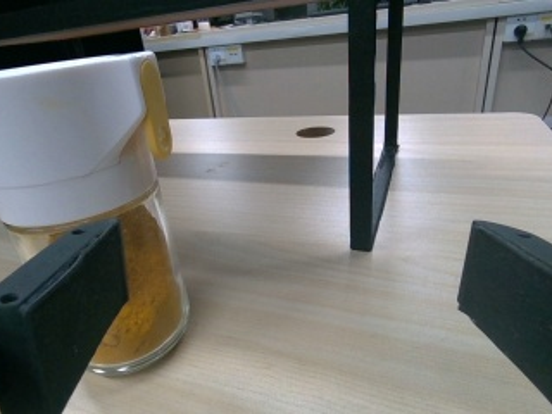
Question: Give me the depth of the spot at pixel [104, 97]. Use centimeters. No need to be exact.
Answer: Around 13 cm.

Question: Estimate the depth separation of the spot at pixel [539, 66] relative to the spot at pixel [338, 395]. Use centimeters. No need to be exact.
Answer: Roughly 130 cm.

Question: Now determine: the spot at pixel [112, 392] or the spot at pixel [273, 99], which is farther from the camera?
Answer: My answer is the spot at pixel [273, 99].

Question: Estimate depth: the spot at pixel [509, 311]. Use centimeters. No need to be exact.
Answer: It's 8 cm away.

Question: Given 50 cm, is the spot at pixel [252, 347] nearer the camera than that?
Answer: yep

